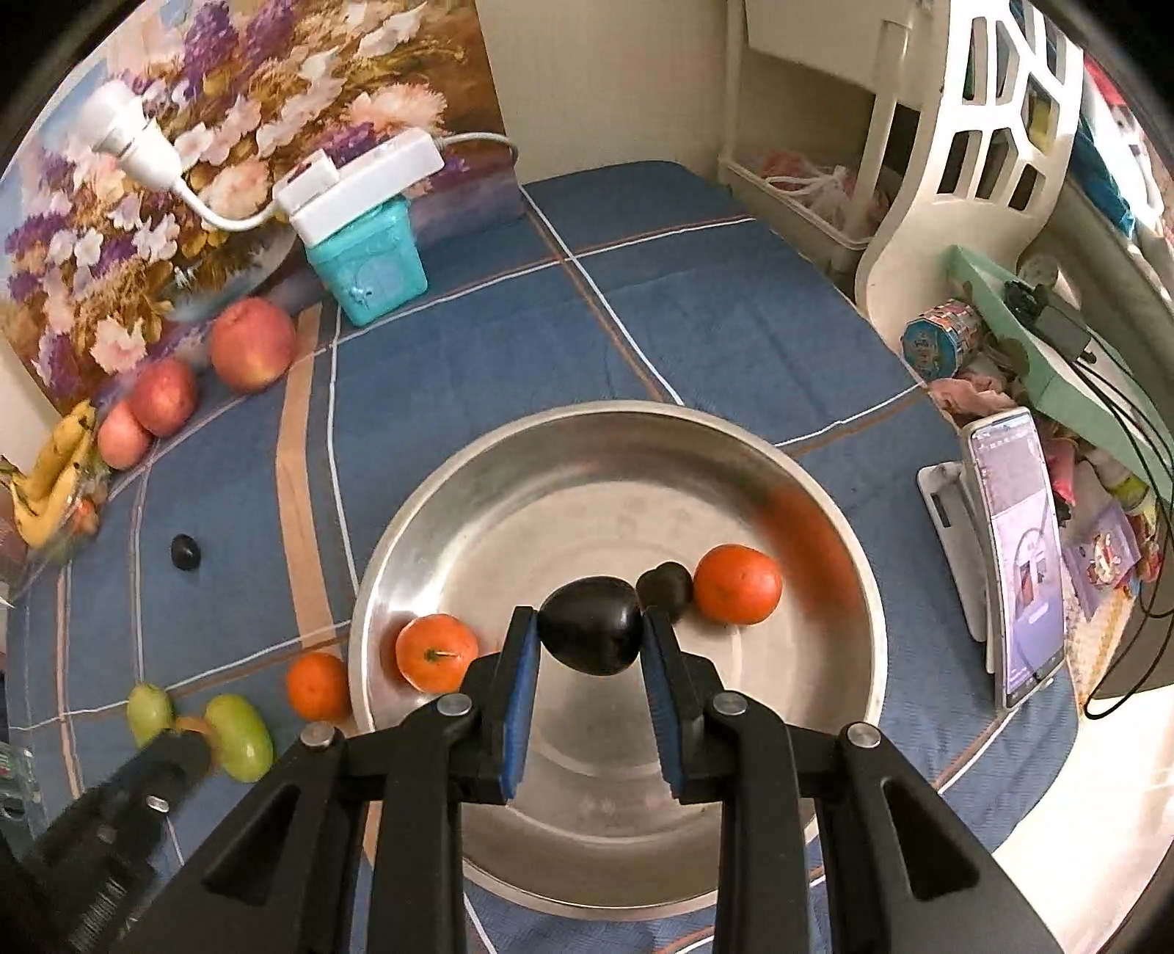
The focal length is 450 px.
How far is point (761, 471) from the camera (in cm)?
20.4
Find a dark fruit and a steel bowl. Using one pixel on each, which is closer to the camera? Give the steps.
Dark fruit: at (588, 624), depth ≈ 10.8 cm
Steel bowl: at (617, 488), depth ≈ 23.0 cm
Comparison: 10.8 < 23.0
Closer: dark fruit
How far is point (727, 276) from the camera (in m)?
0.304
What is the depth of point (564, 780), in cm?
17.5
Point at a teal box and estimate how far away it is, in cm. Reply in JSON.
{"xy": [368, 263], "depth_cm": 27.0}
